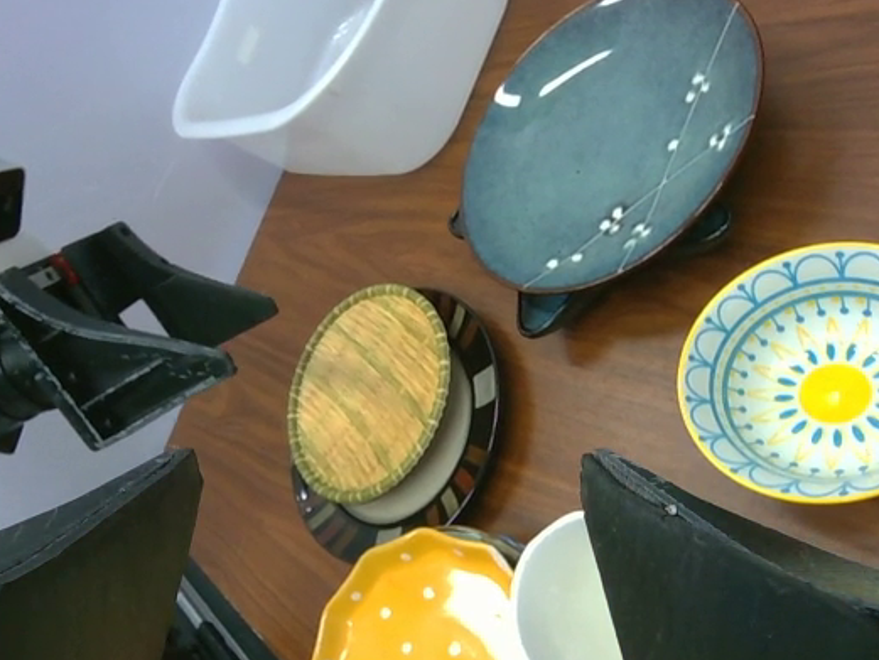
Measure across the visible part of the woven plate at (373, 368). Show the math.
Real span ≈ 17.6 cm
Edges: (325, 497), (412, 290)
Span in pixels = √((412 - 325)² + (497 - 290)²) = 225 px
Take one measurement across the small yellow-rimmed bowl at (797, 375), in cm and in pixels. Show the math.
Real span ≈ 11.9 cm
Edges: (798, 250), (798, 502)
Span in pixels = 502 - 250 = 252 px
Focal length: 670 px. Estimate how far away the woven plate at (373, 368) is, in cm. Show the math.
Depth = focal length × real span / span in pixels = 670 × 17.6 / 225 = 52.4 cm
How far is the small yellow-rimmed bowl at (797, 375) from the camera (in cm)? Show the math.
Depth = focal length × real span / span in pixels = 670 × 11.9 / 252 = 31.6 cm
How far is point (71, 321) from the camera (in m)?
0.33
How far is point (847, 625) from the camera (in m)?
0.06
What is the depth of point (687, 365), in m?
0.34
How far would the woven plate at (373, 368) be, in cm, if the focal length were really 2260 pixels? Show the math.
Depth = focal length × real span / span in pixels = 2260 × 17.6 / 225 = 176.8 cm
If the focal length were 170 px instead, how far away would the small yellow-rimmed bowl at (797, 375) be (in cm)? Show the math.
Depth = focal length × real span / span in pixels = 170 × 11.9 / 252 = 8.0 cm
